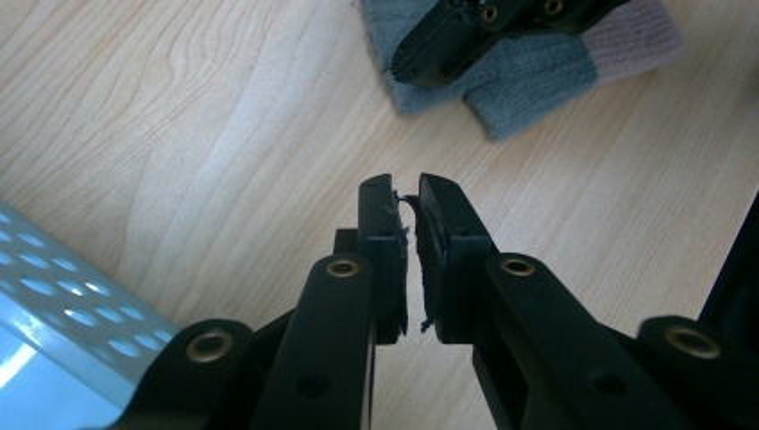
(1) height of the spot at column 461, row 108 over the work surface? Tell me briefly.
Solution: The spot at column 461, row 108 is 0 mm above the work surface.
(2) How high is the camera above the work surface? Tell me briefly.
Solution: The camera is 175 mm above the work surface.
